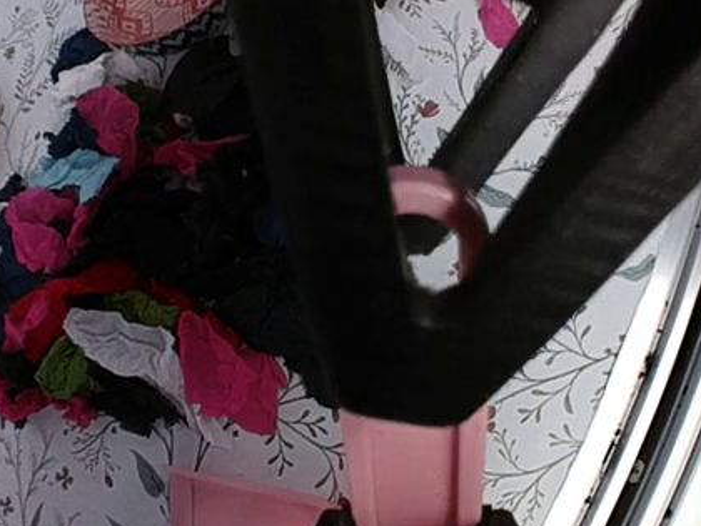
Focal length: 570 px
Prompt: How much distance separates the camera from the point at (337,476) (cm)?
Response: 29.2

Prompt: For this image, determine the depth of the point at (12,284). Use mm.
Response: 348

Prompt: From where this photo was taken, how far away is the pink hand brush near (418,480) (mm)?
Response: 84

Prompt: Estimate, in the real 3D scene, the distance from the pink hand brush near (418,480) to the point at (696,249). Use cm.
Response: 28.8

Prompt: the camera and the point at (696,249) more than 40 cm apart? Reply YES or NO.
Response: NO

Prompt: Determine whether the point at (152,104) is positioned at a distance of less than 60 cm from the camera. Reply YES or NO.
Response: YES

